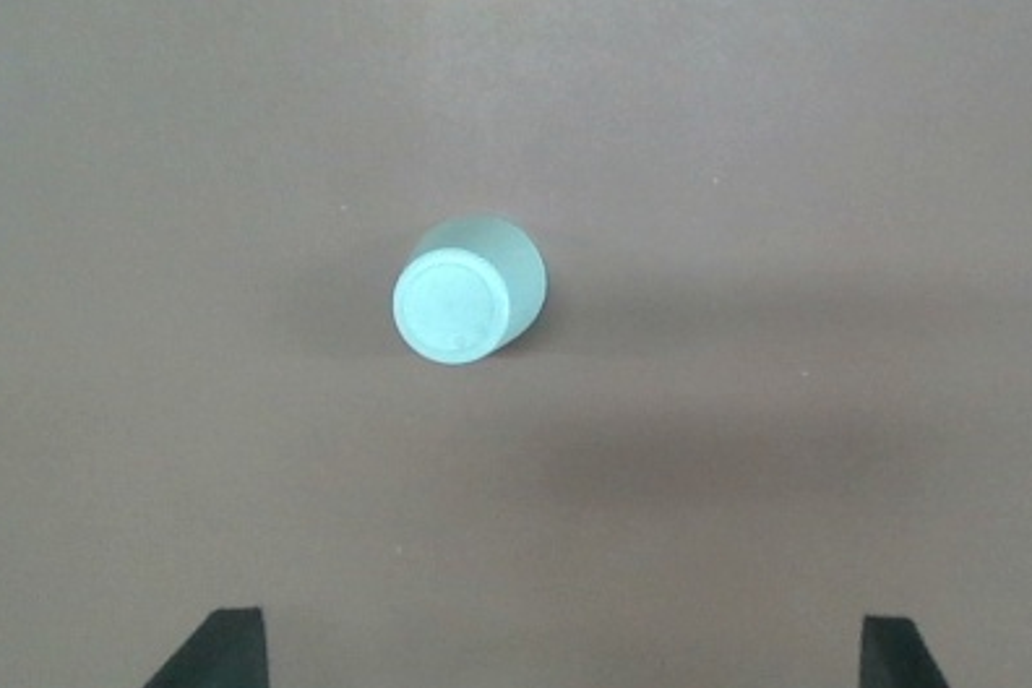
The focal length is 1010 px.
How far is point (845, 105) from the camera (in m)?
0.55
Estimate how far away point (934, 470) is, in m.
0.57
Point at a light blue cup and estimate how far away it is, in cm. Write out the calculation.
Pixel: (473, 280)
Opposite edges: (420, 241), (516, 337)
Apparent size = √((516 - 420)² + (337 - 241)²) = 136 px
Physical size ≈ 6.6 cm
Depth = focal length × physical size / apparent size = 1010 × 6.6 / 136 = 49.0 cm
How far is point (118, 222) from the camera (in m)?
0.56
